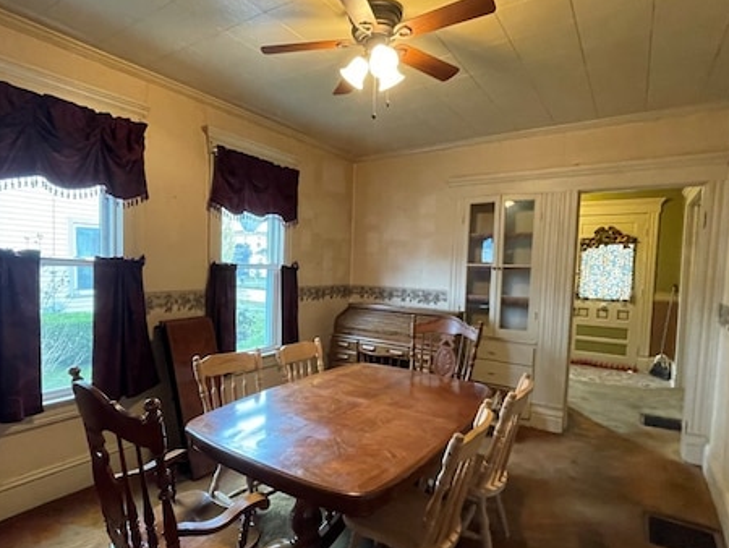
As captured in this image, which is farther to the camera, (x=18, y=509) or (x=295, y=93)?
(x=295, y=93)

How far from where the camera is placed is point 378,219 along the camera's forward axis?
4760 mm

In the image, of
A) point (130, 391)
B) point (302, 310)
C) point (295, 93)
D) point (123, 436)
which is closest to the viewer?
point (123, 436)

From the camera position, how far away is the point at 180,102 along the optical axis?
9.91 ft

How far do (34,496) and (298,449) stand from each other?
184 cm

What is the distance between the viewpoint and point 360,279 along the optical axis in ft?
15.9

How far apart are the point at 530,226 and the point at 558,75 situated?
149 centimetres

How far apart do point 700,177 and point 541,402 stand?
208 centimetres

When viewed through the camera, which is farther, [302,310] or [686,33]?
[302,310]

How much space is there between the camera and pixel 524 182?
13.3 feet

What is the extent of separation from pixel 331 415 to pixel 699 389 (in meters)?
2.96

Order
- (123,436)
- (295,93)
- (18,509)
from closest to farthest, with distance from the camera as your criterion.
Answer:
(123,436)
(18,509)
(295,93)

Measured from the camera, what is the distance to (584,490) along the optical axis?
283cm

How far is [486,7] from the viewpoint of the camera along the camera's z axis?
165cm

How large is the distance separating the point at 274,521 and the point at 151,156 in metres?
2.36

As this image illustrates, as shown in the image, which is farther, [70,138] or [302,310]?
[302,310]

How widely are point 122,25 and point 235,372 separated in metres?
1.88

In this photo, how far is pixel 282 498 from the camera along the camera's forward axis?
101 inches

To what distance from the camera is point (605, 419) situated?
168 inches

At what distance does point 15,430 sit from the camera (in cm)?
218

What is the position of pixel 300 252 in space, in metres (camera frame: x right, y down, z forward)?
(-0.62, -0.20, 4.16)

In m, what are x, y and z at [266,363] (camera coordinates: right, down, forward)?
(-0.85, 0.77, 3.67)

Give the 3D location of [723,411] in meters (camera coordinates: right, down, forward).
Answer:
(2.18, 0.85, 2.84)
